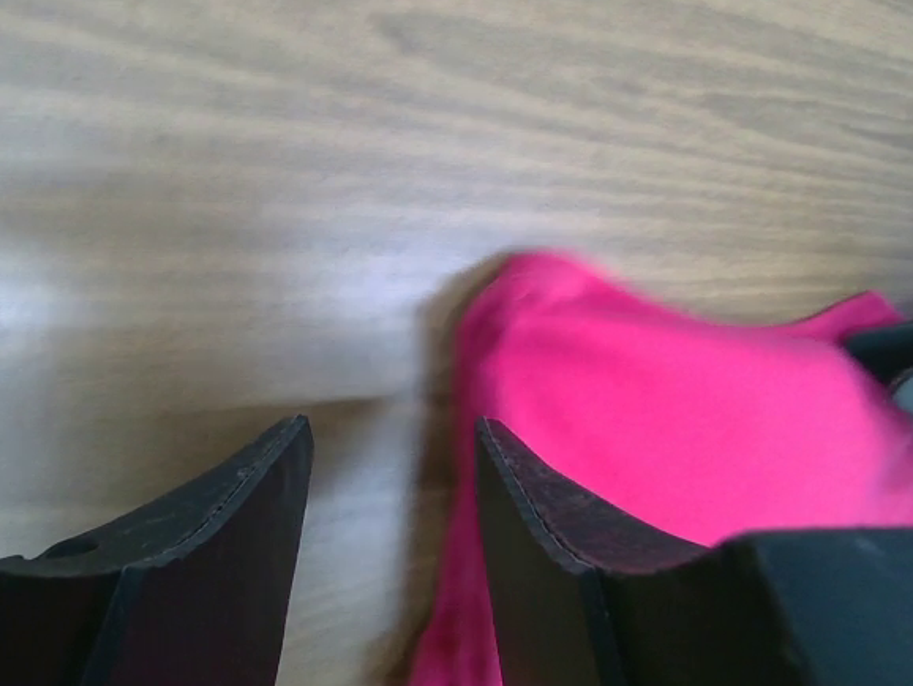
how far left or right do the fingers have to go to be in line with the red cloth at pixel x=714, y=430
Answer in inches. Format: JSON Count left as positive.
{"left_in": -3.9}
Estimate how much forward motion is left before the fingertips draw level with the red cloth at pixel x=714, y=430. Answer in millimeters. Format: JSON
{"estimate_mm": 23}
